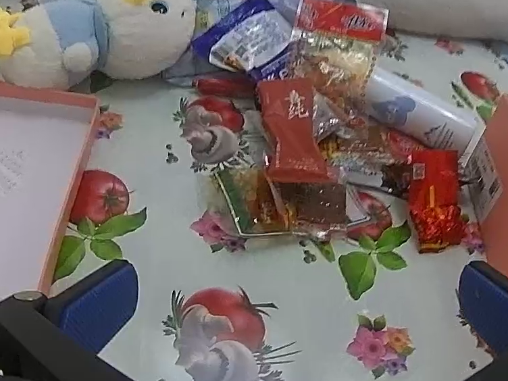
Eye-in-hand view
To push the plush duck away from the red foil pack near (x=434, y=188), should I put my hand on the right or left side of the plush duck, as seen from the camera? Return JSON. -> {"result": "right"}
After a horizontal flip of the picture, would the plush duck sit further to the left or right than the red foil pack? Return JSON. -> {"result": "right"}
